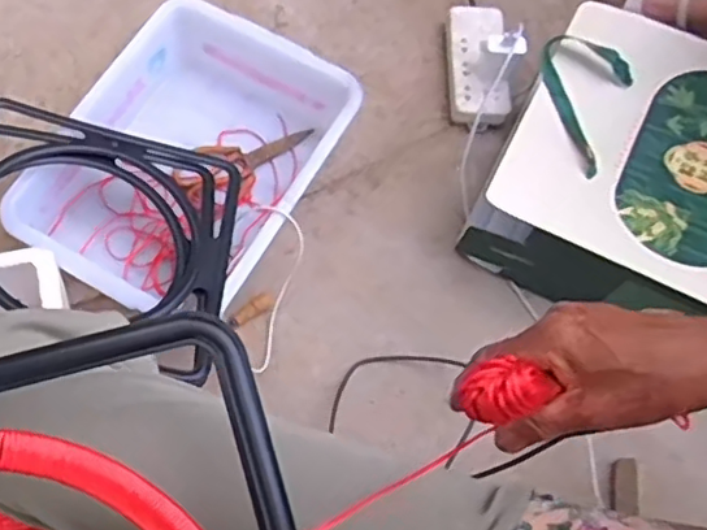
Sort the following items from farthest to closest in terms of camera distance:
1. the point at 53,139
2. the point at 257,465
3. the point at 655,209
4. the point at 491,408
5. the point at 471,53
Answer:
the point at 471,53
the point at 655,209
the point at 53,139
the point at 491,408
the point at 257,465

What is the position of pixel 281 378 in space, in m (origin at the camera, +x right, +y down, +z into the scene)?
(-0.090, 0.138, 0.874)

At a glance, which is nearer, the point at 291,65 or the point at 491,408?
the point at 491,408

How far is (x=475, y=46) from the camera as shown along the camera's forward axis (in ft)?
3.73

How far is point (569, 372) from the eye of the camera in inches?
17.00

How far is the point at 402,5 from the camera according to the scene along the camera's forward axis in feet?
3.89

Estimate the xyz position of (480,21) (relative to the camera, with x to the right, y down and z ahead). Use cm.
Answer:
(17.3, -35.4, 115.9)

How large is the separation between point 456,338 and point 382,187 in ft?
0.81

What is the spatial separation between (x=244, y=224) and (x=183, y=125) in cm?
17.4

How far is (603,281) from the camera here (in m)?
0.93

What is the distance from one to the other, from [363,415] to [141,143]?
0.44 metres

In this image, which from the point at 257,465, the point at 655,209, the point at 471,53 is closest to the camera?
the point at 257,465

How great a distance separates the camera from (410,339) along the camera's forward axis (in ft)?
3.06

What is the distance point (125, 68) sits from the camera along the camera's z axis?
3.224 feet

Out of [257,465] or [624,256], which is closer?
[257,465]

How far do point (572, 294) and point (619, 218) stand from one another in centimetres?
10.1

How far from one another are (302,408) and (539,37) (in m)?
0.68

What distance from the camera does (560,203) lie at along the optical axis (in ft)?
3.06

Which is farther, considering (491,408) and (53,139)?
(53,139)

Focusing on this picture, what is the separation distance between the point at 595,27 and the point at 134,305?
696 mm

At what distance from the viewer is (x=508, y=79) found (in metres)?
1.12

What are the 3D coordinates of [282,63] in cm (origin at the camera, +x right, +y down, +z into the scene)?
(-10.2, -27.2, 100.9)

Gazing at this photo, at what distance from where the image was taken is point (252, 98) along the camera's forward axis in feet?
3.43
